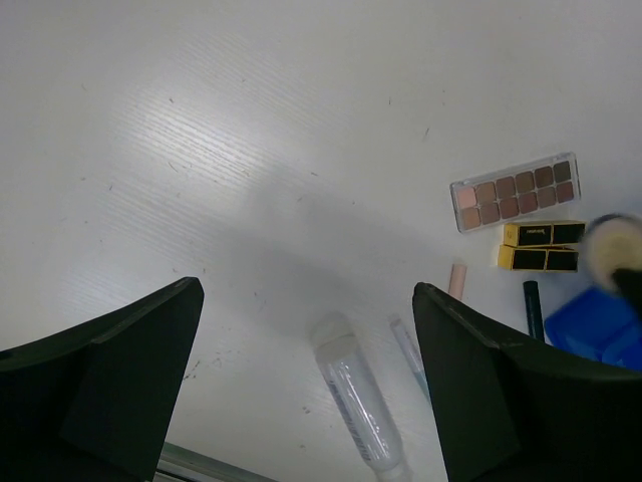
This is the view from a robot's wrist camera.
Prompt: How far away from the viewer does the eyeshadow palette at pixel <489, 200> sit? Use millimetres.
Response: 385 millimeters

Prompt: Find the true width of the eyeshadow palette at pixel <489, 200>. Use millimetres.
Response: 50 millimeters

